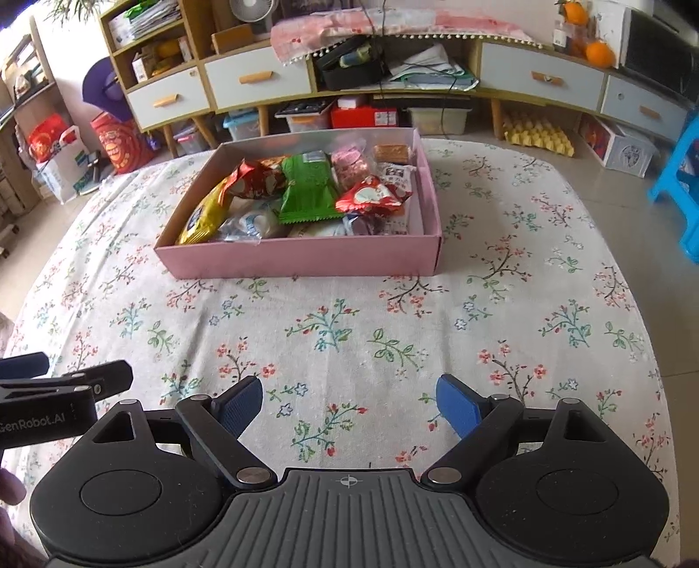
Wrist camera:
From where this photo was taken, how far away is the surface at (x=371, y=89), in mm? 880 mm.
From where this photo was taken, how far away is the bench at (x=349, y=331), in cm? The bench at (x=349, y=331) sits about 24 cm away.
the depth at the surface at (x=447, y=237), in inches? 11 in from the camera.
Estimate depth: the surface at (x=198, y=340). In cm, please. 25 cm from the camera.
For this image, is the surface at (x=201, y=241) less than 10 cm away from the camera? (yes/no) no
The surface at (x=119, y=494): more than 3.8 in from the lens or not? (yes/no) no
